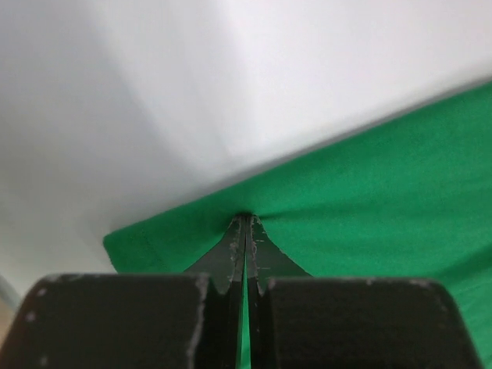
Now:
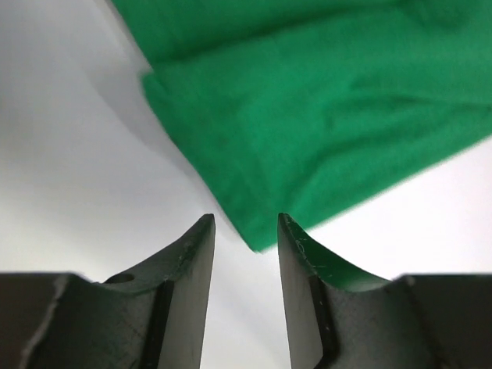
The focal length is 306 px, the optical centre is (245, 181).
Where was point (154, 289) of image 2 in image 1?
on the gripper
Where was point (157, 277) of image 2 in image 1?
on the gripper
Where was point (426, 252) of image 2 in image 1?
out of view
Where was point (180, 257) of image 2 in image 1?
on the gripper
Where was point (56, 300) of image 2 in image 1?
on the gripper
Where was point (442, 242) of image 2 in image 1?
out of view
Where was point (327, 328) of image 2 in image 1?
on the gripper
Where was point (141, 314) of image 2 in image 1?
on the gripper
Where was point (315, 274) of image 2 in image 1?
on the gripper
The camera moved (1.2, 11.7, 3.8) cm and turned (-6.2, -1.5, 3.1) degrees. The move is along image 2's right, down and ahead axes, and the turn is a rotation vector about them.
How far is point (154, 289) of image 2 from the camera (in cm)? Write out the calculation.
Match in image 1: it moves with the camera, so can't triangulate
Estimated depth ≈ 6.0 cm
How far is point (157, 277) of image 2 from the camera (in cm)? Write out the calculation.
Match in image 1: it moves with the camera, so can't triangulate
Estimated depth ≈ 7.5 cm
